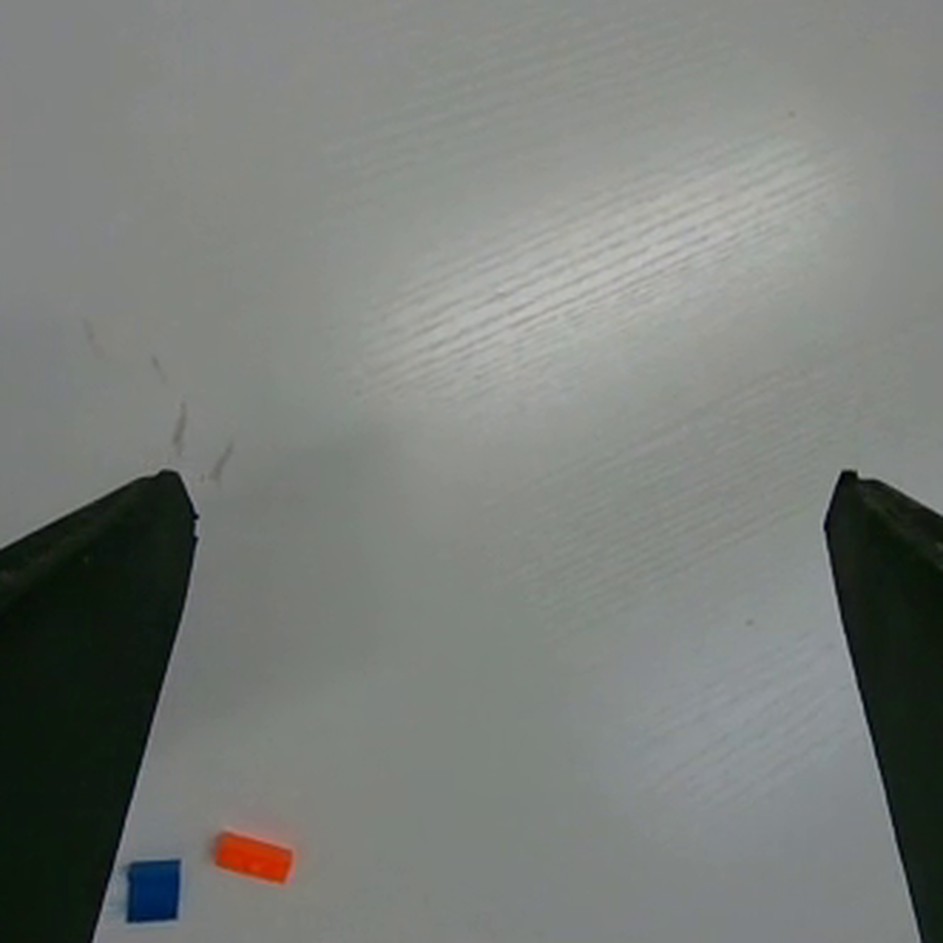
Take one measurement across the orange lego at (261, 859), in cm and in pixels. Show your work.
Real span: about 2.7 cm
Endpoints: (213, 847), (293, 867)
Span in pixels = sqrt((293 - 213)^2 + (867 - 847)^2) = 82 px
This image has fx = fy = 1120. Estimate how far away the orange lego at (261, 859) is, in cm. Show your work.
Depth = focal length * real span / span in pixels = 1120 * 2.7 / 82 = 36.9 cm
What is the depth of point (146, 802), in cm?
35.5
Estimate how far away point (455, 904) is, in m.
0.38
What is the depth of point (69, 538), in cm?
11.8
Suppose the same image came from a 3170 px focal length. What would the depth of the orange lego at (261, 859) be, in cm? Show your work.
Depth = focal length * real span / span in pixels = 3170 * 2.7 / 82 = 104.4 cm
